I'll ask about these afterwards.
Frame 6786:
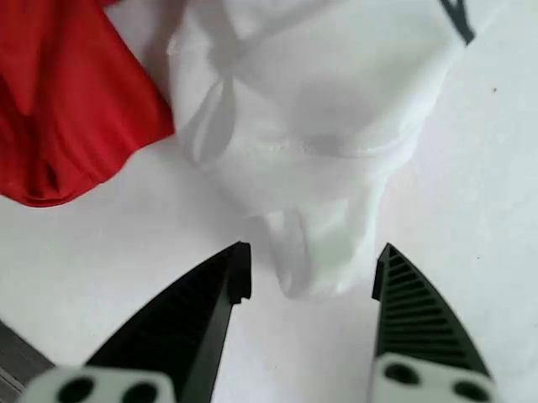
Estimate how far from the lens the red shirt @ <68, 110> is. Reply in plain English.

Seen from the camera, the red shirt @ <68, 110> lies at a depth of 0.146 meters.

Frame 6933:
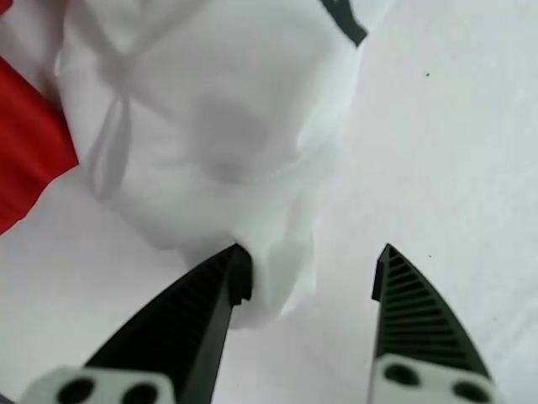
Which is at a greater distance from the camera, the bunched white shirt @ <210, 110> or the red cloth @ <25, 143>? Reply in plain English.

Of the two, the bunched white shirt @ <210, 110> and the red cloth @ <25, 143>, the farther is the red cloth.

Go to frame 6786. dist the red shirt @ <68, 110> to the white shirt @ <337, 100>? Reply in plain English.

Taking depth into account, the red shirt @ <68, 110> and the white shirt @ <337, 100> are 0.103 meters apart.

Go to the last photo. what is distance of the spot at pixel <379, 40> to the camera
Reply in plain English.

Relative to the camera, the spot at pixel <379, 40> sits at a depth of 0.137 meters.

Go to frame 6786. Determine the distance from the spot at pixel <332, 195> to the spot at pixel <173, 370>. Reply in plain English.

The segment joining the spot at pixel <332, 195> and the spot at pixel <173, 370> has a length of 0.070 meters.

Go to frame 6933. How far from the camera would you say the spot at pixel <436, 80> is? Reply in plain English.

The camera's distance to the spot at pixel <436, 80> comes out to 0.140 meters.

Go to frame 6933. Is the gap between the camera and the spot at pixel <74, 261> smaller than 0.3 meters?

yes

